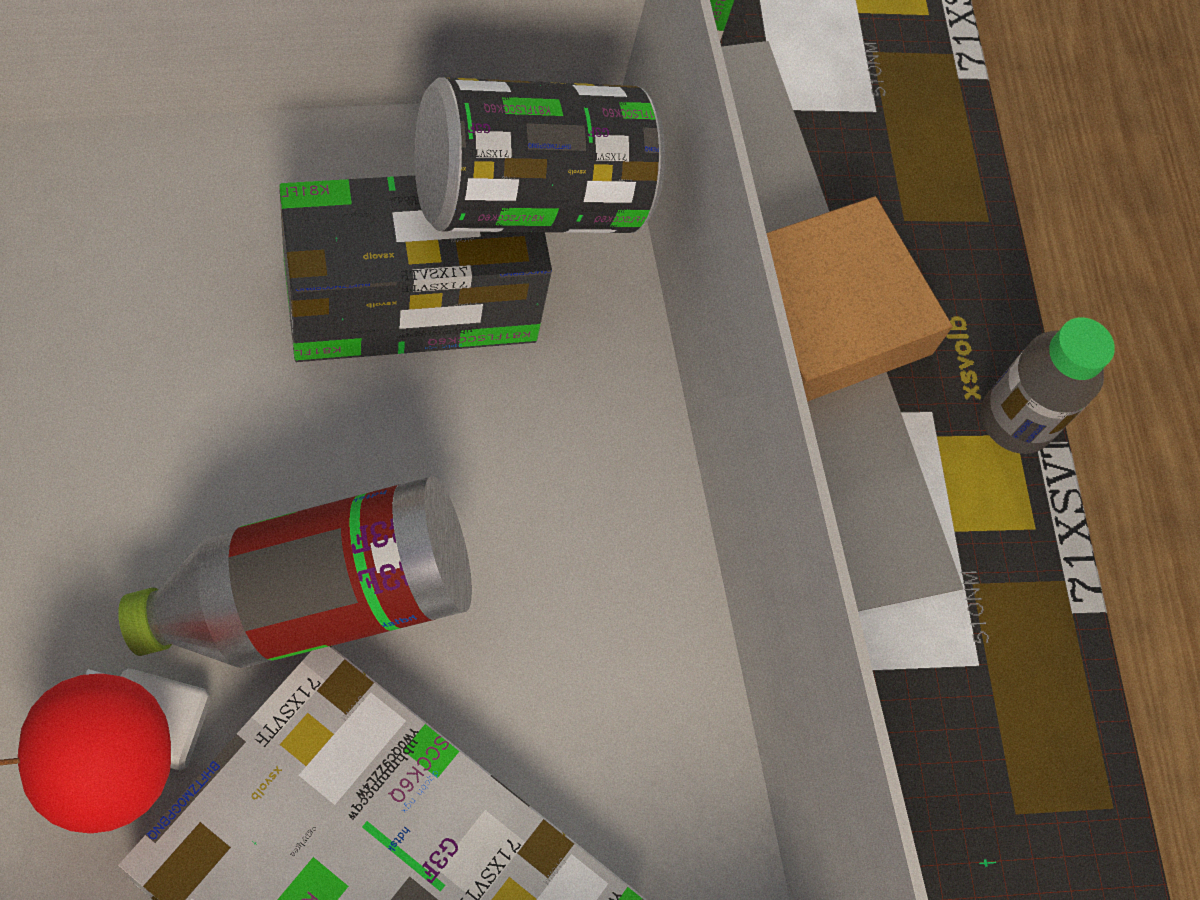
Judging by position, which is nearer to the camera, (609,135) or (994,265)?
(609,135)

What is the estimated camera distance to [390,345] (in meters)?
0.845

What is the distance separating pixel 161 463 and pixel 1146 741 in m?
1.179

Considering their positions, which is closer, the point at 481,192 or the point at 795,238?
the point at 481,192

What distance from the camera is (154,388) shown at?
0.828 meters

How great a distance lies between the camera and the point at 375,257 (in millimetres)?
795

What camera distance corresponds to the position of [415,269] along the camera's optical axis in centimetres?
79.5

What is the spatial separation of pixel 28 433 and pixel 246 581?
17.8 centimetres

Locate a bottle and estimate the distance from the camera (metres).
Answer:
[1047, 386], 0.836 metres

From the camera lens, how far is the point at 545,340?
875 millimetres

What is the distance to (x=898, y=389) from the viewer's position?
0.901 meters

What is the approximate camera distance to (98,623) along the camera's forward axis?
774 millimetres

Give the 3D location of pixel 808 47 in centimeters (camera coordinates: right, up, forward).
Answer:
(13.0, 25.1, 99.2)

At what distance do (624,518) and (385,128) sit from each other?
27.1 centimetres

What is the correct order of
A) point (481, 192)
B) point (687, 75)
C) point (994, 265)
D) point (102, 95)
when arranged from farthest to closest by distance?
point (994, 265), point (102, 95), point (687, 75), point (481, 192)

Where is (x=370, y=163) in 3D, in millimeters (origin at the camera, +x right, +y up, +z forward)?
(-131, 163, 904)

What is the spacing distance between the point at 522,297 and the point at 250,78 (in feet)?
0.674

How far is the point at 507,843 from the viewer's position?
0.726 meters
